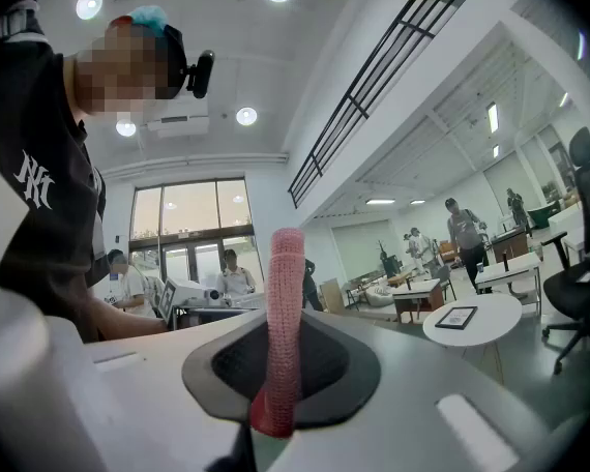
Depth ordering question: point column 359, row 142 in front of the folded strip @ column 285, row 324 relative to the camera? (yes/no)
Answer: No.
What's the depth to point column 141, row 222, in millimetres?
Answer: 3205 millimetres.
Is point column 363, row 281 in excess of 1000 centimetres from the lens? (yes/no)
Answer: No.
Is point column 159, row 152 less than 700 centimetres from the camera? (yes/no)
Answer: Yes.
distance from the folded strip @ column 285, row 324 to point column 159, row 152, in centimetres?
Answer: 567.8 centimetres.
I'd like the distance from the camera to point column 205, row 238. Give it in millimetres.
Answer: 3765 millimetres.
